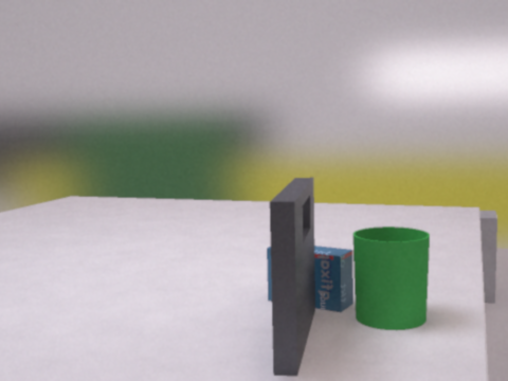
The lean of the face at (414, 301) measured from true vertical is 2 deg.
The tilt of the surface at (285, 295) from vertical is 0 deg.
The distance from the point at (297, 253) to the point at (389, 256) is 6in.
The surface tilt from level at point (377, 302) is 88 deg.
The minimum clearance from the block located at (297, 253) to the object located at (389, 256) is 2in.
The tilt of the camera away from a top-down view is 82 deg.
